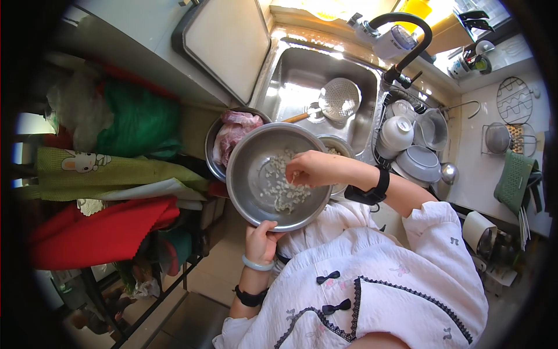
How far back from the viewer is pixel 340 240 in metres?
0.319

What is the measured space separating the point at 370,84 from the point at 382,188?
47.5 centimetres

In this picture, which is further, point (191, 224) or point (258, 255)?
point (191, 224)

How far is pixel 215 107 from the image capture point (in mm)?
528

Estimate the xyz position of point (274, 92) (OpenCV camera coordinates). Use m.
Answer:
(-0.046, -0.322, 0.676)

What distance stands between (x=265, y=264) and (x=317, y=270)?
0.106 metres

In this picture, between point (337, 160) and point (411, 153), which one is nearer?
point (337, 160)

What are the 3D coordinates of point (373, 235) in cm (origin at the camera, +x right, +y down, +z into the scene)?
(17.1, 12.3, 30.1)

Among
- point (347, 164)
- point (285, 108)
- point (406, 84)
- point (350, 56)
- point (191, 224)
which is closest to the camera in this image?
point (347, 164)

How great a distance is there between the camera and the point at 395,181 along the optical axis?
27.1 centimetres

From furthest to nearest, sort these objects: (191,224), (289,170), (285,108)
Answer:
(191,224) > (285,108) > (289,170)

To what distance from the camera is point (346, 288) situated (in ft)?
0.698

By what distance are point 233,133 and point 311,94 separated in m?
0.412

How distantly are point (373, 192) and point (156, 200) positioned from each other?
51.7 cm

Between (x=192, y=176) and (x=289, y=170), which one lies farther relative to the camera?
(x=192, y=176)

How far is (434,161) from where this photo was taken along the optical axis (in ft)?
1.431

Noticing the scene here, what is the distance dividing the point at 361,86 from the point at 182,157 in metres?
0.747

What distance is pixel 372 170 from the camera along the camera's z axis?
285 mm

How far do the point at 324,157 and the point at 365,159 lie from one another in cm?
31.6

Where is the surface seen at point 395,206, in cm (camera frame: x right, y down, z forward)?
(20.4, 6.4, 28.2)

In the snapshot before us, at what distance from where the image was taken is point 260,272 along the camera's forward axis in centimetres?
31.7

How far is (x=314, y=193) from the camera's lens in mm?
427

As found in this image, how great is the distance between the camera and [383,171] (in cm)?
28.0
